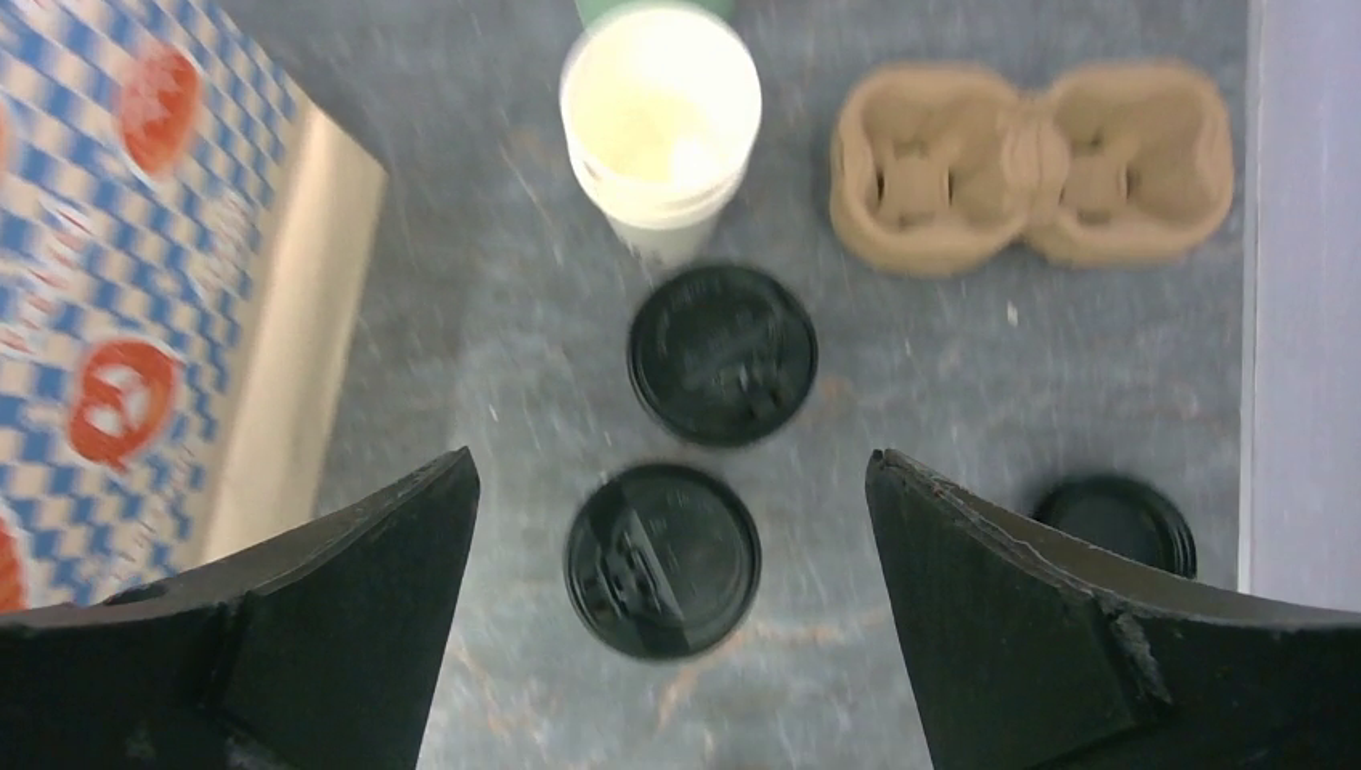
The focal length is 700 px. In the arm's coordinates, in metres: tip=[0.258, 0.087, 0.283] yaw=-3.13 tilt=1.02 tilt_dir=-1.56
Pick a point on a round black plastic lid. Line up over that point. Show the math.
Round black plastic lid: at (721, 336)
Where the gripper would land: (675, 474)
Gap right in the image ≈ 0.021 m
Gap up in the image ≈ 0.063 m
Image right, in the arm's axes = (cos(yaw), sin(yaw)) = (cos(-3.13), sin(-3.13)) = (-1.000, -0.012)
Image up, in the arm's axes = (-sin(yaw), cos(yaw)) = (0.012, -1.000)
Move = gap right · image right + gap up · image up = 0.021 · (-1.000, -0.012) + 0.063 · (0.012, -1.000) = (-0.020, -0.063) m
Goal = tip + move = (0.258, 0.087) + (-0.020, -0.063) = (0.238, 0.024) m
Distance to move = √((-0.020)² + (-0.063)²) = 0.066 m
Lined up before moving (within 0.02 m)? 0.066 ≥ 0.02, so no
